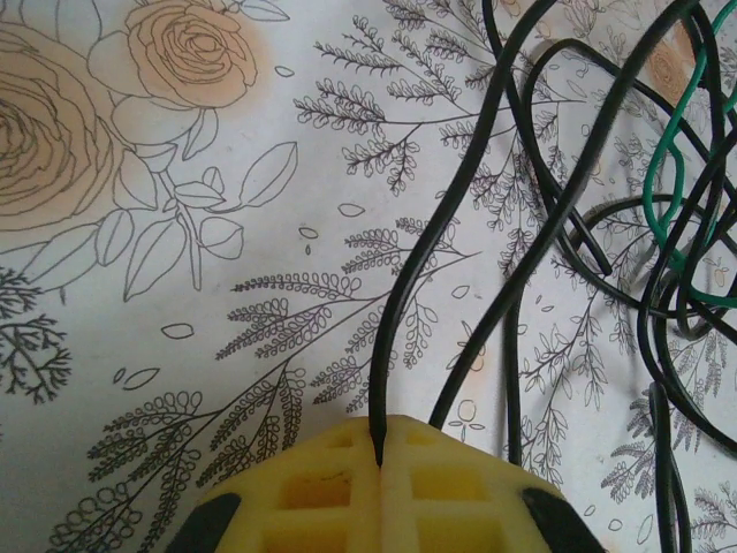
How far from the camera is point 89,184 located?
3.20 inches

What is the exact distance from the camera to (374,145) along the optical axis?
0.381 ft

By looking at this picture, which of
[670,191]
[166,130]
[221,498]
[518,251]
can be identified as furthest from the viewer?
[670,191]

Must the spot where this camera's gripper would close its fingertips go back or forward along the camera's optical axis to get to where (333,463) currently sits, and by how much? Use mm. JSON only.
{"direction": "back", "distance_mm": 21}

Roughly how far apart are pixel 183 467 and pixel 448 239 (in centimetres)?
8.2

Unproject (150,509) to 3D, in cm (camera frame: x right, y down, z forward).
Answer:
(-3.8, 4.0, 7.6)

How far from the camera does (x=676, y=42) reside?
0.23 metres

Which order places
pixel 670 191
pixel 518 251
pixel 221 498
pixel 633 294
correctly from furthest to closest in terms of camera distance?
pixel 670 191 → pixel 633 294 → pixel 518 251 → pixel 221 498

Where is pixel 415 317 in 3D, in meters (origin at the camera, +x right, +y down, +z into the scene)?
(0.011, 0.010, 0.111)

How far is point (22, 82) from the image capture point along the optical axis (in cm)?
7.9

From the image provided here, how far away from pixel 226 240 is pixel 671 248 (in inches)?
6.36

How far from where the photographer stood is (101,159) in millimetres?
83

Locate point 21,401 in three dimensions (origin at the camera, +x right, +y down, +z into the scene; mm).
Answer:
(-55, 20, 70)

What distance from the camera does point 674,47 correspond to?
226 millimetres

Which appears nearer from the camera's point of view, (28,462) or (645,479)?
(28,462)

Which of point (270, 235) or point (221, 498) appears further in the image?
point (270, 235)

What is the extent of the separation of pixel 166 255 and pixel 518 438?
96mm

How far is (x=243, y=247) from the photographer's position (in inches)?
3.68

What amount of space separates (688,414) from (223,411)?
15.6cm

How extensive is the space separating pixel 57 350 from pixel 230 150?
0.05m

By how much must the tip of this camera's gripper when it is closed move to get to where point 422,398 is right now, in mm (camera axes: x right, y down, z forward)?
(10, -5, 13)

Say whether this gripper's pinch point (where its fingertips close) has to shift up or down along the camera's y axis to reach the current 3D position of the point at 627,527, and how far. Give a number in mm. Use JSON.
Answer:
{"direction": "down", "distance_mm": 41}

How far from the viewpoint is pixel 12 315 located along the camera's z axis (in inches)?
2.83

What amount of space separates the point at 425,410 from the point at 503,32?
13.1 cm

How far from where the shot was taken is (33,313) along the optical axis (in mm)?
73

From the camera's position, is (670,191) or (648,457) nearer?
(648,457)

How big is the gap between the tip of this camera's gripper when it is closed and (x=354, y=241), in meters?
0.04
